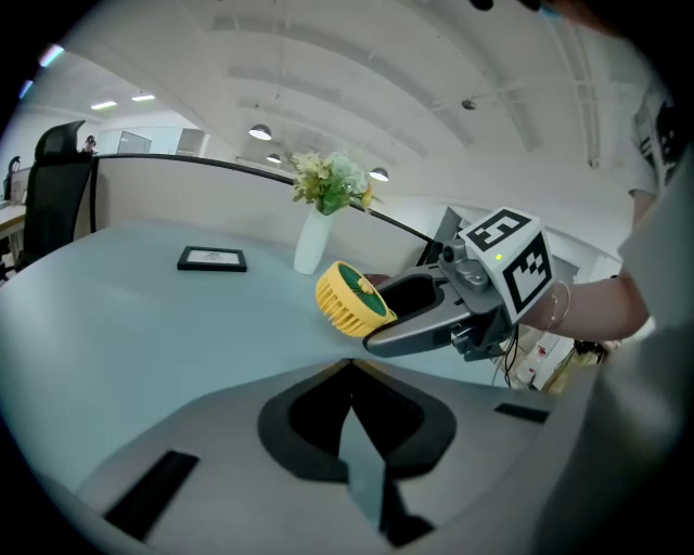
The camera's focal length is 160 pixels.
What's the depth of the spot at [225, 289] in this frame? Round it. Write numbers in words. Answer: Twenty-seven centimetres
Depth estimate for the spot at [336, 136], please. Round it. Write numbers in words. Answer: Three hundred sixty-six centimetres
Of the spot at [290, 273] and the spot at [382, 287], which is a longer way from the camera? Answer: The spot at [290, 273]
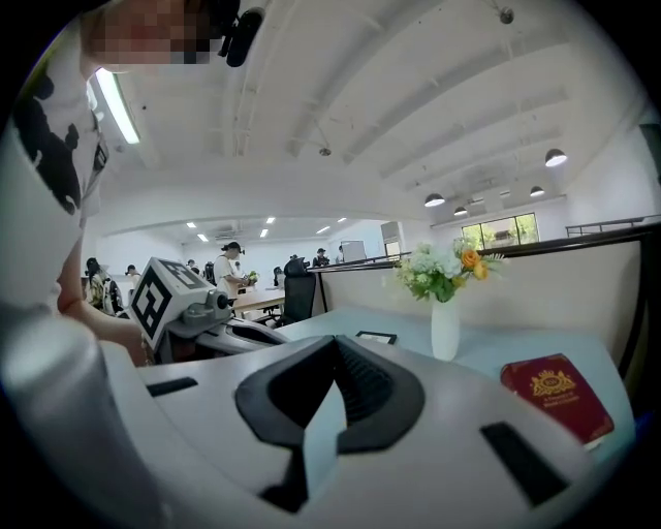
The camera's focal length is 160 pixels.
What's the depth of the spot at [423, 273] in this frame? Round it. Write numbers in words. Answer: Thirty centimetres
Depth estimate for the spot at [325, 124], please. Round it. Write numbers in words. Answer: Two hundred thirty-two centimetres
Of the spot at [436, 133] and the spot at [380, 267], which is a longer way from the camera? Answer: The spot at [436, 133]
